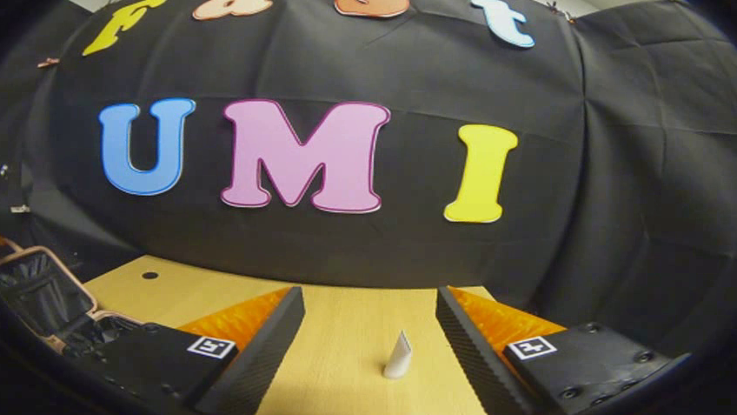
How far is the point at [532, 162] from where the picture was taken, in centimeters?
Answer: 61.3 centimeters.
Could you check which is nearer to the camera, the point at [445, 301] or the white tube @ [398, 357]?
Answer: The point at [445, 301].
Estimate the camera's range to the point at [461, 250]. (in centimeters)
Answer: 68.6 centimeters.
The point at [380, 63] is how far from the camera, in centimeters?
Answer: 52.5 centimeters.
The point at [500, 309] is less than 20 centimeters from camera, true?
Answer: Yes.
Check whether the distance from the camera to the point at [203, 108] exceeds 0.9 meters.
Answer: No.
